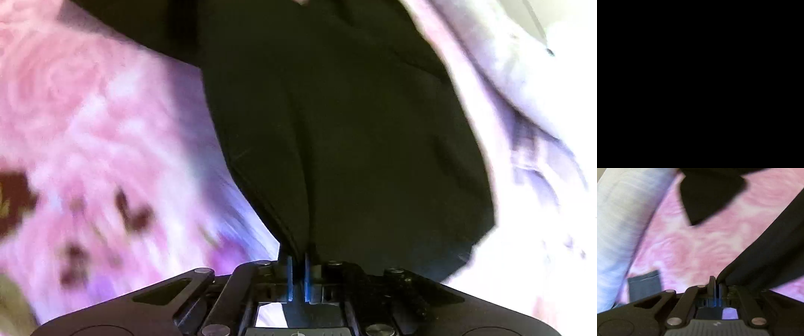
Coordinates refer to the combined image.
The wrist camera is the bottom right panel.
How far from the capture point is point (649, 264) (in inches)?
15.86

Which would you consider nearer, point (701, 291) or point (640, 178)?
point (701, 291)

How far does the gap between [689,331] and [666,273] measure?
0.317 meters

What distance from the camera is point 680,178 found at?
1.278 ft

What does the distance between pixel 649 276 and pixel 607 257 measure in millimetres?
166

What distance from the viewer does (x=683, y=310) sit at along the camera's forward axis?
7.3 cm

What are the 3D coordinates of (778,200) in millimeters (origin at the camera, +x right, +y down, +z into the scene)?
(149, -102, 240)

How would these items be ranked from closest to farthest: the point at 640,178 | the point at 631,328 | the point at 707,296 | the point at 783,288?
the point at 631,328 → the point at 707,296 → the point at 783,288 → the point at 640,178

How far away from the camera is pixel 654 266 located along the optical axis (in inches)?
15.39

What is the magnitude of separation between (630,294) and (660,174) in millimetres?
382

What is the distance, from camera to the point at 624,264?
1.439 ft

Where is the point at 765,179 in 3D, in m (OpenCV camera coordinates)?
(0.135, -0.157, 0.260)

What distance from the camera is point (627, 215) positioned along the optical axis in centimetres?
37.9

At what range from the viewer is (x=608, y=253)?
399mm

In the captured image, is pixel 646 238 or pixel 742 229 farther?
pixel 646 238

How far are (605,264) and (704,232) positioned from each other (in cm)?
35.3

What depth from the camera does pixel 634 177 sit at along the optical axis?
0.349 m
